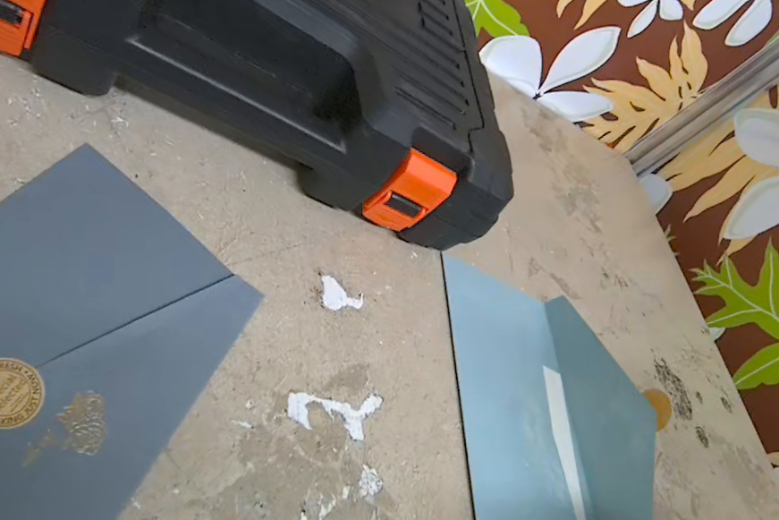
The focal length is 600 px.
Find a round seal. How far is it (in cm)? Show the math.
Location: (2, 390)
Opposite edges: (4, 358), (4, 428)
Size in the image = 428 - 358 = 70 px
Real size ≈ 2.3 cm
Depth = focal length * real size / size in the image = 600 * 2.3 / 70 = 19.7 cm
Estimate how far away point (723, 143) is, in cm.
81.7
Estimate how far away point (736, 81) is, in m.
0.790
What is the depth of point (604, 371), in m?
0.417
